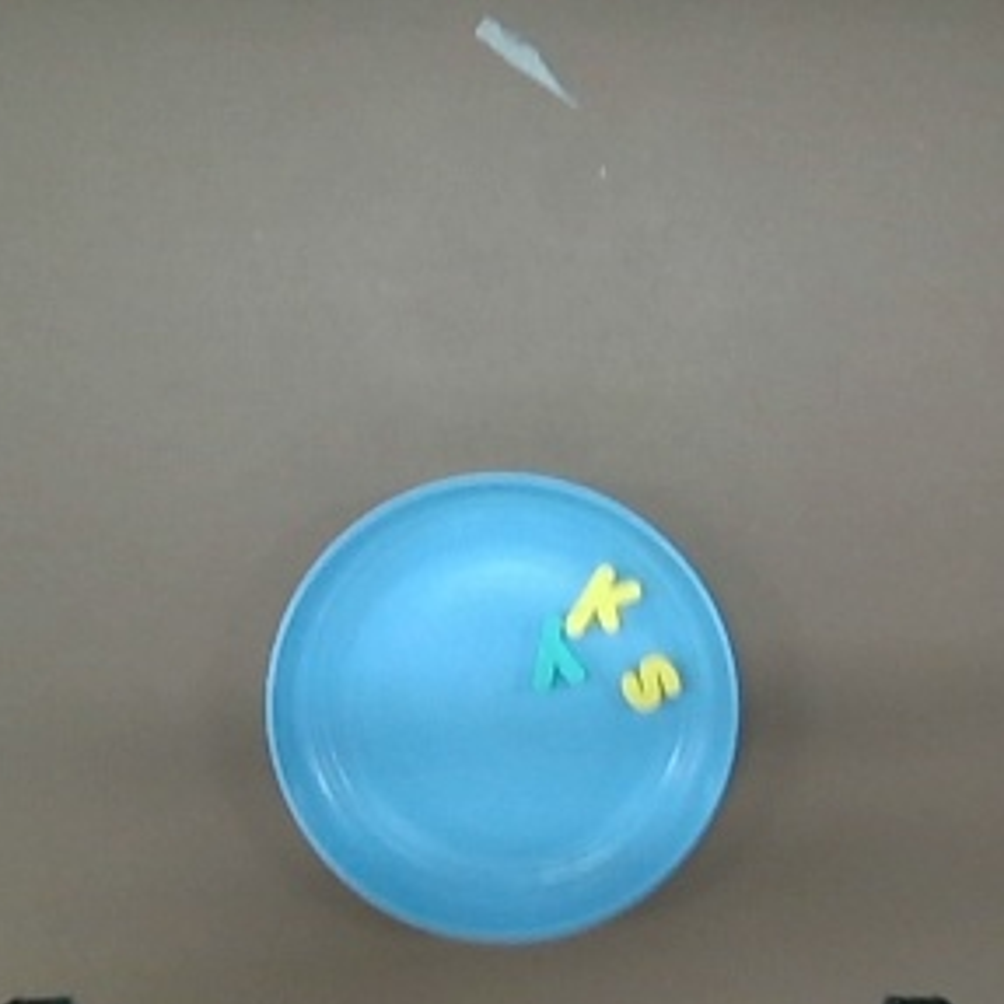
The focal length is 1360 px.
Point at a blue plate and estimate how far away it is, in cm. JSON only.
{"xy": [484, 795], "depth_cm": 59.0}
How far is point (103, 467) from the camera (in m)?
0.585
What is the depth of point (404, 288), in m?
0.584
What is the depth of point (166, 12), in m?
0.576
